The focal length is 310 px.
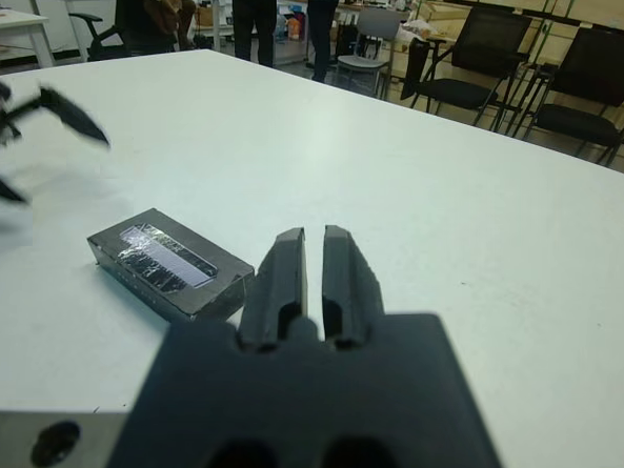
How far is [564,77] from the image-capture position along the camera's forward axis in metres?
1.90

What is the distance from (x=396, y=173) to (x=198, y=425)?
399mm

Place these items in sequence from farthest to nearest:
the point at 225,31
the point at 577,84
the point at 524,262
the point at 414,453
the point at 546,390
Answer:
the point at 225,31
the point at 577,84
the point at 524,262
the point at 546,390
the point at 414,453

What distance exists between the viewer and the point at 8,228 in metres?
0.26

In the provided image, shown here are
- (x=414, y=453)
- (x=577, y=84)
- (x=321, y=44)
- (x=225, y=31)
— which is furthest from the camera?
(x=225, y=31)

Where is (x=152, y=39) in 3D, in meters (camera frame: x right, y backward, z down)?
(-0.911, -1.813, -1.108)

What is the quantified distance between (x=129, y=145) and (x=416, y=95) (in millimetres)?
2121

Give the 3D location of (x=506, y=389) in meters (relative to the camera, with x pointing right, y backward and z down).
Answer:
(0.122, -0.190, 0.097)

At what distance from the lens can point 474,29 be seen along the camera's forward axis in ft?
6.94

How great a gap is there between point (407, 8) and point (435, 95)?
156.3 cm

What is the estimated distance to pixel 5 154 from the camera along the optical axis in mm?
363

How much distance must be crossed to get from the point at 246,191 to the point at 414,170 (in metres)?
0.22

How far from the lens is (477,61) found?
83.57 inches

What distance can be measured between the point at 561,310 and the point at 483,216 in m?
0.13

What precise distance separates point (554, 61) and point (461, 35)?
619 mm

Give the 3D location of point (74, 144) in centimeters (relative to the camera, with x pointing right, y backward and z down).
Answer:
(-29.9, -39.6, -11.3)

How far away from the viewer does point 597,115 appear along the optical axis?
192.4 centimetres

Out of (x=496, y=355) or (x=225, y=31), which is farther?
(x=225, y=31)

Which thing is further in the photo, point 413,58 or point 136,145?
point 413,58

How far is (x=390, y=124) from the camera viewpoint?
0.55m

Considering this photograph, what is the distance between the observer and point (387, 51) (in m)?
2.54

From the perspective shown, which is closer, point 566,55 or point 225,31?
point 566,55

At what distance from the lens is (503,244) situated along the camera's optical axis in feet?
1.01
